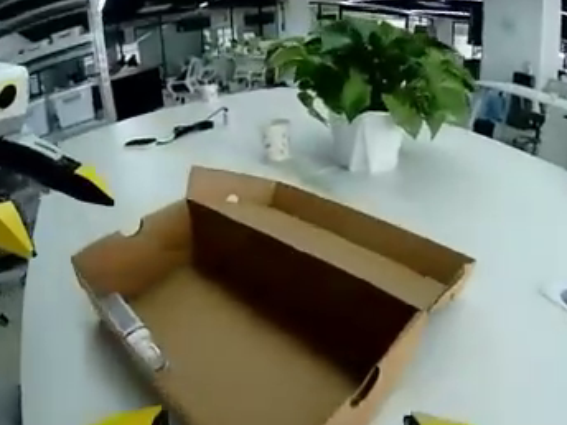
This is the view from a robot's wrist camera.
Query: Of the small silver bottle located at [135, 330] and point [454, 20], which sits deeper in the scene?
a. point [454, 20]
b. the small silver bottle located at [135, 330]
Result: a. point [454, 20]
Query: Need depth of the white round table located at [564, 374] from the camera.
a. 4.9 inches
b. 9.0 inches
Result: b. 9.0 inches
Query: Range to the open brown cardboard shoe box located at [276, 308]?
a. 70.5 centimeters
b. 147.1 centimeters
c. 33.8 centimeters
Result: c. 33.8 centimeters
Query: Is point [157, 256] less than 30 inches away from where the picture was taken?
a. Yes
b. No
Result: a. Yes
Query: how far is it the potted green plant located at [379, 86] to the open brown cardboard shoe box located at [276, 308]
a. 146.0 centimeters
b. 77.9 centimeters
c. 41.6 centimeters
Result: c. 41.6 centimeters
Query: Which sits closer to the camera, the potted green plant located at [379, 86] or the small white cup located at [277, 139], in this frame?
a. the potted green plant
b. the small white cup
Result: a. the potted green plant
